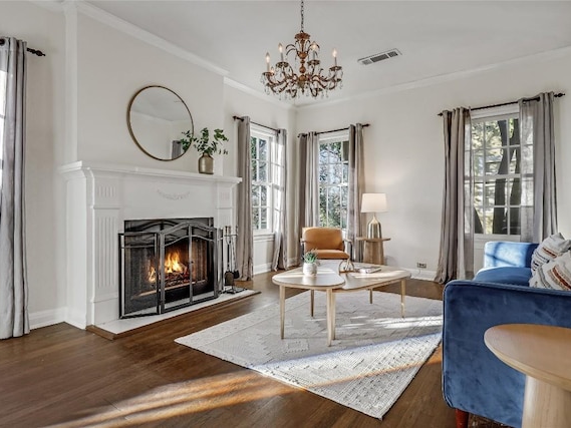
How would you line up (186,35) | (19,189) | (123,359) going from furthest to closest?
(186,35)
(19,189)
(123,359)

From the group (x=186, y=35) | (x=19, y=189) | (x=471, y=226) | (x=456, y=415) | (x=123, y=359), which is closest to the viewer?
(x=456, y=415)

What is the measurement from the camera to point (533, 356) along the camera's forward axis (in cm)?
108

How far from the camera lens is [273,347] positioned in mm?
2665

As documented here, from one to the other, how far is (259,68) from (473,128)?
120 inches

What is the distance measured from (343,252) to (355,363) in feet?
9.38

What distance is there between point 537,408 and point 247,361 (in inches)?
68.1

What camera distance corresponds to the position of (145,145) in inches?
150

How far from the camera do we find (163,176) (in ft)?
12.2

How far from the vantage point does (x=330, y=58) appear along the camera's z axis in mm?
4386

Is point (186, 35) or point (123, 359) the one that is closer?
point (123, 359)

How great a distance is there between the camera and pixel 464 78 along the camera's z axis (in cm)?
480

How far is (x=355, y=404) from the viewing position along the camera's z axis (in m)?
1.88

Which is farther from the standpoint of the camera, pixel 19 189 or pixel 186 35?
pixel 186 35

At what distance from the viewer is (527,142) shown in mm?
4302

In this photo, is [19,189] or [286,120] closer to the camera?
[19,189]

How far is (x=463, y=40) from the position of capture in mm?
3890

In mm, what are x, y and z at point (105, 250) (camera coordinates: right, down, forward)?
(-1652, 333, 3264)

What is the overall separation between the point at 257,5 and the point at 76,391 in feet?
10.9

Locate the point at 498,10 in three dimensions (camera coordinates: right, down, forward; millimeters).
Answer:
(2014, -1927, 3264)

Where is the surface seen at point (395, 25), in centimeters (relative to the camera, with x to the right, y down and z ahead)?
(113, -193, 356)

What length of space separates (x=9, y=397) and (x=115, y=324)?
116cm

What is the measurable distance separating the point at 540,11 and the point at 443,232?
267cm
